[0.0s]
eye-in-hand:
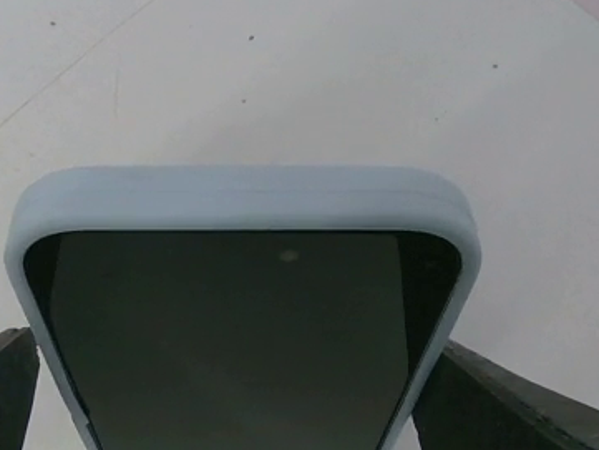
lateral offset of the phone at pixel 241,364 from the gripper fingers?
Right: 5mm.
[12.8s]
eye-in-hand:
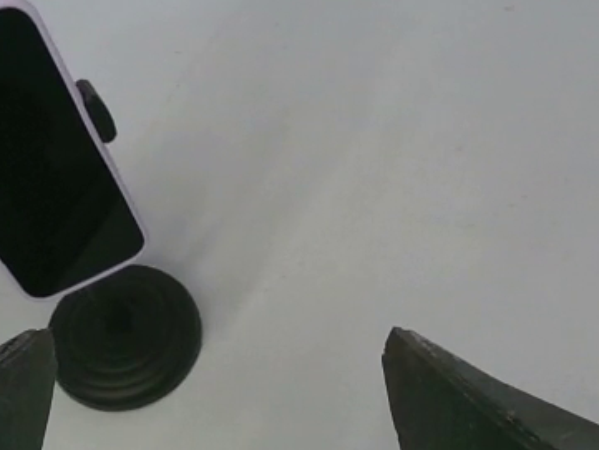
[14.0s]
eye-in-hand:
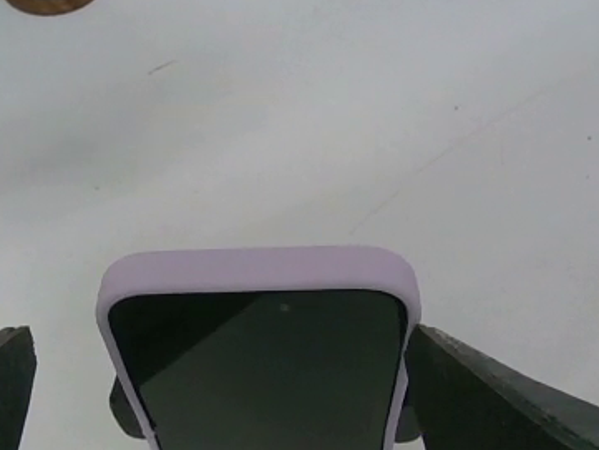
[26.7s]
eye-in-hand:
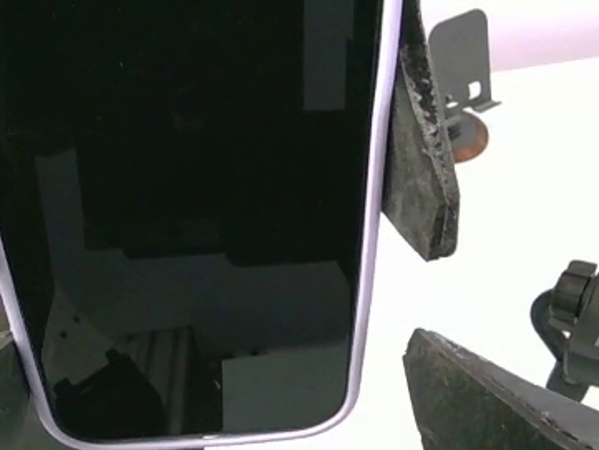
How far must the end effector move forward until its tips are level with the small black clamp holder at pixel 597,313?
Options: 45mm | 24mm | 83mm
83mm
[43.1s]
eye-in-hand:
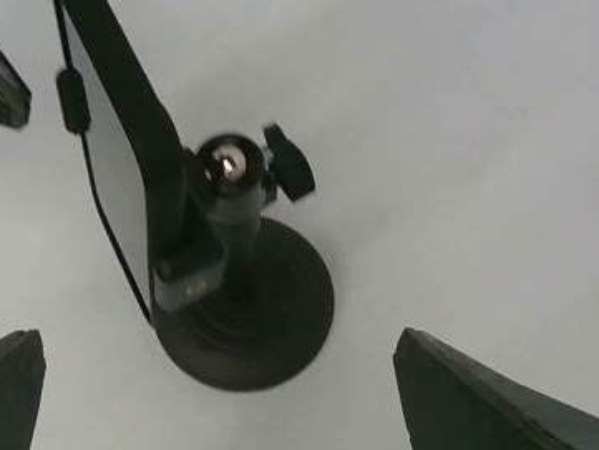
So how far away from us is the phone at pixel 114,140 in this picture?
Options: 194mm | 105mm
194mm
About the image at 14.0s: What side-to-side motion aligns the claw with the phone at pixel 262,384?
Right: 12mm.
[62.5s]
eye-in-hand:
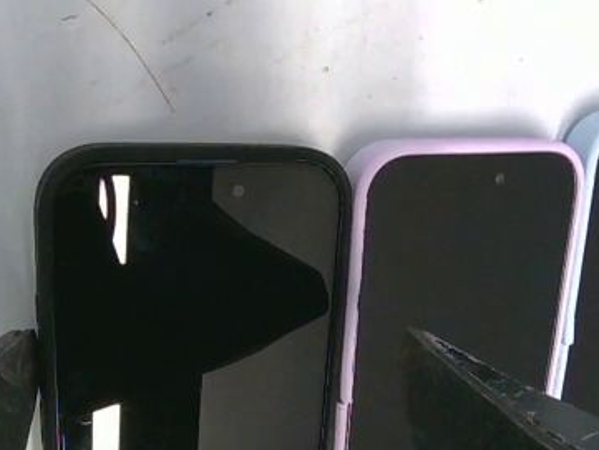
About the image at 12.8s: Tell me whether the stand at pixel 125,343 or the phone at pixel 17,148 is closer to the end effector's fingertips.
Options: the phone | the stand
the phone
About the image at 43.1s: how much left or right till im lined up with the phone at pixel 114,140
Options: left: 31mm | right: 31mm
left: 31mm
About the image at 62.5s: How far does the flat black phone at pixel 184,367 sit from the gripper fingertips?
19mm.
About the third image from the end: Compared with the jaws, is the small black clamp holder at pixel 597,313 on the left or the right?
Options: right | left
right
